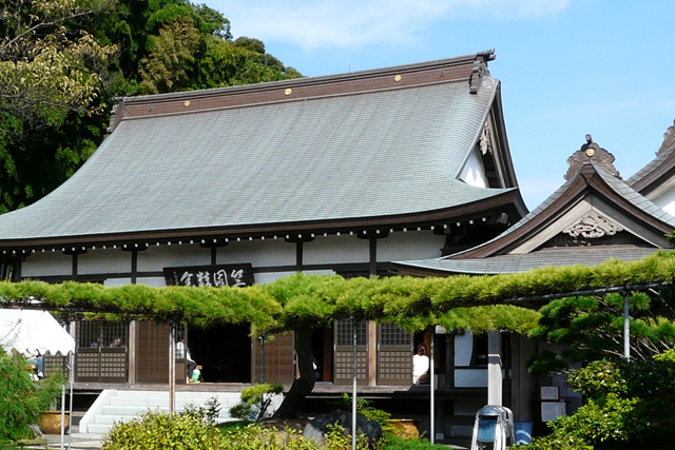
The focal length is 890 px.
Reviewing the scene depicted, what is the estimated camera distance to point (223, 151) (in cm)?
2491

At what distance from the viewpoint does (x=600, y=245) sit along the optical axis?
15.5 meters

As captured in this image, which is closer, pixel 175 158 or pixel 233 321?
pixel 233 321

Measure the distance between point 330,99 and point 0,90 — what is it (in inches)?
360

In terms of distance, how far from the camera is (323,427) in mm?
13352

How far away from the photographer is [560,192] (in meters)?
15.5

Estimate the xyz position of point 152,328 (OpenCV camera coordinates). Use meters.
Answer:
(-4.49, 2.51, 21.67)

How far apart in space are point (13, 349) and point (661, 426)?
8367 millimetres

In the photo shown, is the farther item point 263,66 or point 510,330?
point 263,66

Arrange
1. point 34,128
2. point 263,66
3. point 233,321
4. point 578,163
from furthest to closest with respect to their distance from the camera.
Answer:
point 263,66
point 34,128
point 578,163
point 233,321

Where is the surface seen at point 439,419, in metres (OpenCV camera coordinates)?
(2.05, 3.93, 17.98)

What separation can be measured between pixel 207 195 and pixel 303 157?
107 inches

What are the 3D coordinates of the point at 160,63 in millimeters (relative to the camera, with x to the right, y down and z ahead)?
(-7078, -6465, 35812)

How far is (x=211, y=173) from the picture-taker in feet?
78.6

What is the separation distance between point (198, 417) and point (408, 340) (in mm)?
6773

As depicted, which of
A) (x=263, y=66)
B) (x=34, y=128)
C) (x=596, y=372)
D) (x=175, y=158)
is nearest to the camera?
(x=596, y=372)

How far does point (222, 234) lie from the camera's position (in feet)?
65.2

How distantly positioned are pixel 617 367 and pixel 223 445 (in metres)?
5.38

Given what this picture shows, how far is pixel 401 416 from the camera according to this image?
18766 mm

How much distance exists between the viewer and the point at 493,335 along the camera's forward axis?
15.1 meters

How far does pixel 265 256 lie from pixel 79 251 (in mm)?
5062

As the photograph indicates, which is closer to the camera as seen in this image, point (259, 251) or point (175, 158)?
point (259, 251)

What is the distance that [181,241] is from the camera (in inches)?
805
